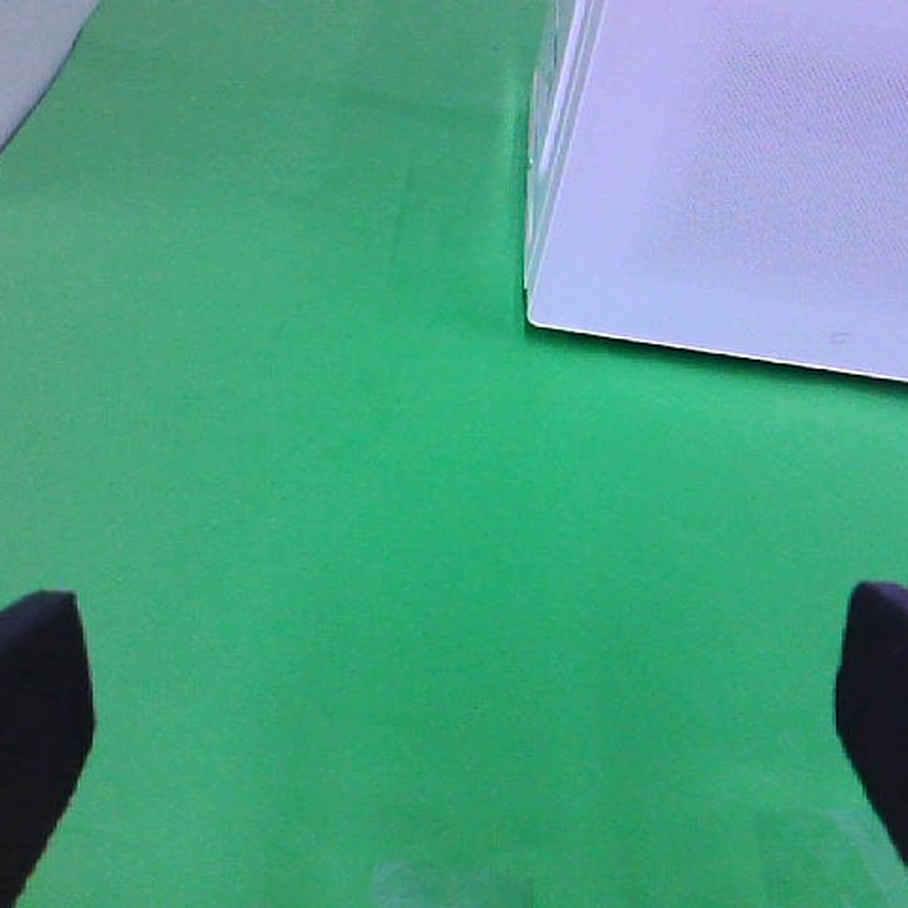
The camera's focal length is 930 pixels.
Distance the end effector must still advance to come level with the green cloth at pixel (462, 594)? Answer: 261 millimeters
